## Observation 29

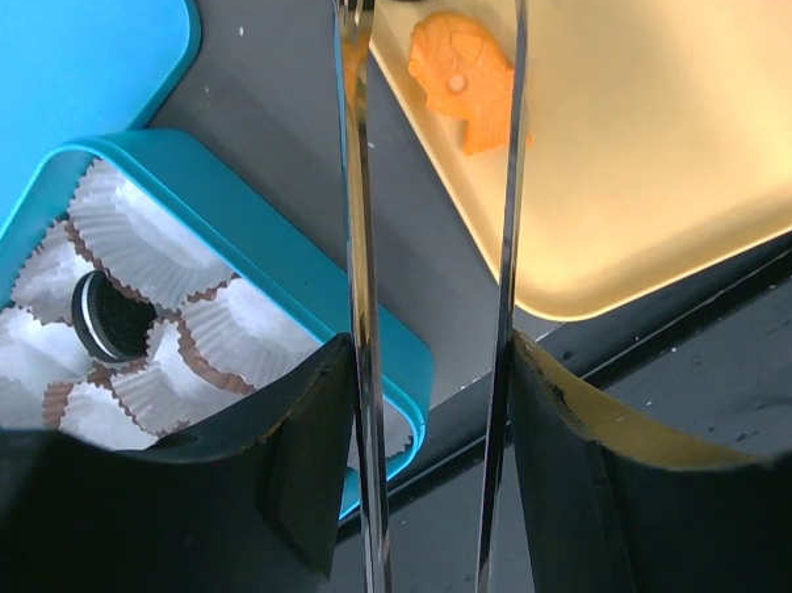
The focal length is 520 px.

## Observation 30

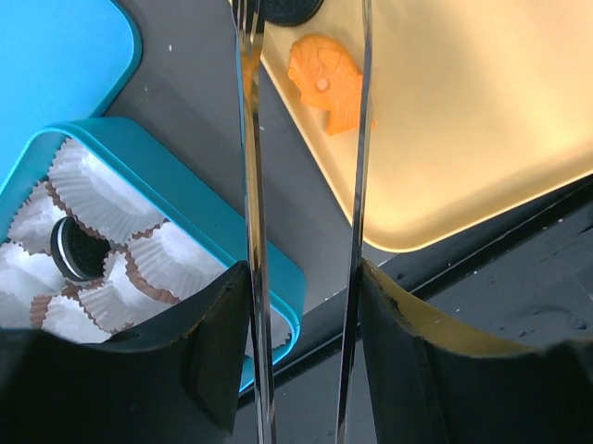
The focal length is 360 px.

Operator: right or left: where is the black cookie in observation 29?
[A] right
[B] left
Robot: B
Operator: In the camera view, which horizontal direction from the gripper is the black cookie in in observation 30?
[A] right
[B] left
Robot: B
